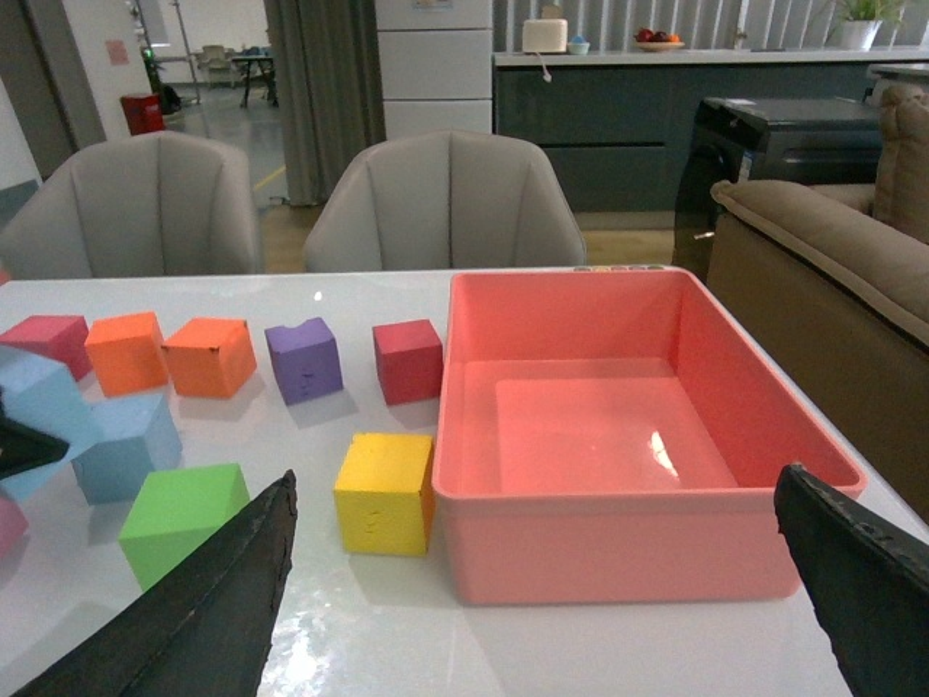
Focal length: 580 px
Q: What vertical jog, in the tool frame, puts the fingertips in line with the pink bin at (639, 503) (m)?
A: down 0.159 m
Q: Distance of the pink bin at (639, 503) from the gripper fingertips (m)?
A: 0.240 m
